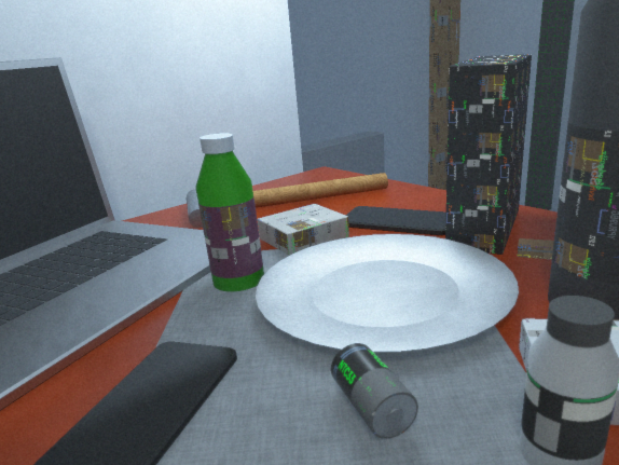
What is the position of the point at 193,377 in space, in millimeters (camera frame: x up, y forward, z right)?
(-104, 369, -83)

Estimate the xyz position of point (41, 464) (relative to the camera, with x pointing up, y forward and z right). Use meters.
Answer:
(-0.136, 0.301, -0.156)

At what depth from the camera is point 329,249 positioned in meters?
0.564

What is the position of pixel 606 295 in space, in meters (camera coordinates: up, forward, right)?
(-0.049, 0.385, 0.233)

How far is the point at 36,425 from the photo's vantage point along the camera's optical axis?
35.0cm

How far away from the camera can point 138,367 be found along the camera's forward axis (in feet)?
1.272

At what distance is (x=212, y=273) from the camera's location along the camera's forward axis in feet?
1.703

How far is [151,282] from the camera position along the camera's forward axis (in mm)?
527

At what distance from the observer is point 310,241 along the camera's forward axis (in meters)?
0.598

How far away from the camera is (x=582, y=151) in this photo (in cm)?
37.2

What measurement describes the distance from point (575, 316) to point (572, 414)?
51 mm

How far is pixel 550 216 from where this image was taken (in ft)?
2.107

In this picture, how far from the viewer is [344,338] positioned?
1.283ft
